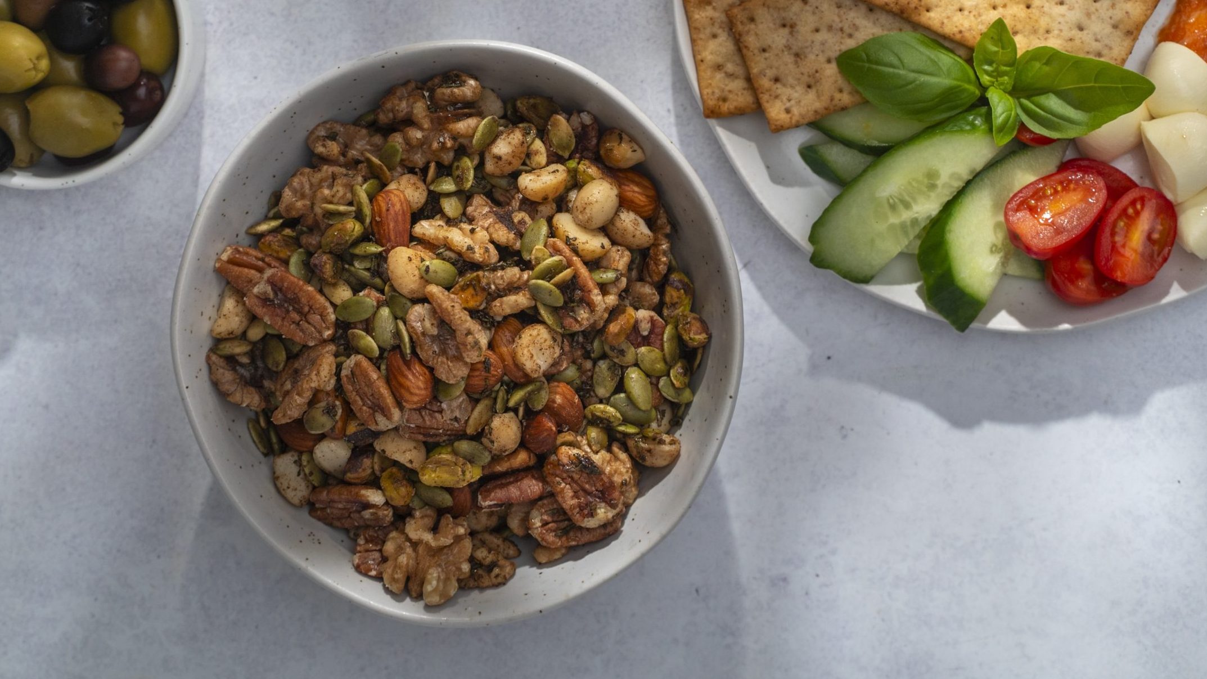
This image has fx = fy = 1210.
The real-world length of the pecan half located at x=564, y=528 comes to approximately 2.7 centimeters.
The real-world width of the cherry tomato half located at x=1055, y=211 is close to 2.4 centimeters.
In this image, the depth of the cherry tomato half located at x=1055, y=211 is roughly 38.6 centimeters.
